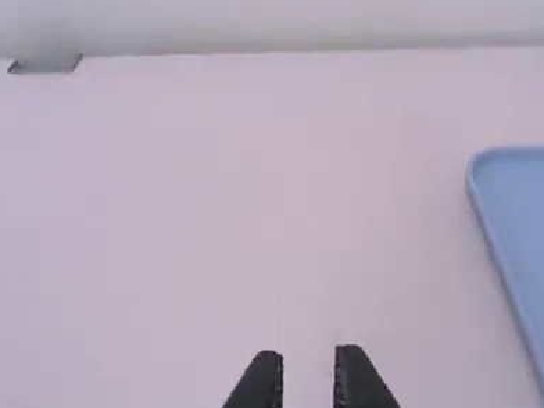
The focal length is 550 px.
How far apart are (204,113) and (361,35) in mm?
200

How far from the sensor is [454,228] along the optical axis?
346mm

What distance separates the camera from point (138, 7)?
0.543m

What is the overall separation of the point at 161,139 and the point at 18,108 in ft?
0.468

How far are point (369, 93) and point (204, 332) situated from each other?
27.0 centimetres

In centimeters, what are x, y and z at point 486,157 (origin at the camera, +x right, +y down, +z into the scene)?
(15.7, -3.4, 38.9)

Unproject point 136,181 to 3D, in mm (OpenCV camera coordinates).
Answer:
(-97, -17, 399)

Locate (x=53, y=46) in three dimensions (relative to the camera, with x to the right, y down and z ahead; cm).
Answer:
(-22.7, -16.4, 57.2)

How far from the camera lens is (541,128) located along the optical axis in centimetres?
42.2

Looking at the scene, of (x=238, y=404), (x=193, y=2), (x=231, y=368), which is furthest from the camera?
(x=193, y=2)

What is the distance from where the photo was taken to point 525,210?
13.83 inches

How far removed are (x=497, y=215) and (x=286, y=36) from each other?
306mm

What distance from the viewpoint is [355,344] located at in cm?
28.8

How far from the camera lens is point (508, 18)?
53.6 centimetres

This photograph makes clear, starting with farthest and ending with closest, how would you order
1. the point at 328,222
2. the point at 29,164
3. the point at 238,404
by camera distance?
the point at 29,164, the point at 328,222, the point at 238,404

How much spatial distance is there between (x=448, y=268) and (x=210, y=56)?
0.334m

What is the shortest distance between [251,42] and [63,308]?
1.142 feet

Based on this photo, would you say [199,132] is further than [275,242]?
Yes

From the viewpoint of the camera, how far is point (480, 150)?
405 millimetres

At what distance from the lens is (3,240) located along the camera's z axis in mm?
360

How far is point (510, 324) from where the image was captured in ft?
0.953

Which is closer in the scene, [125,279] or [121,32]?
[125,279]

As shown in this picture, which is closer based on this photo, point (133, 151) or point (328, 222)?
point (328, 222)
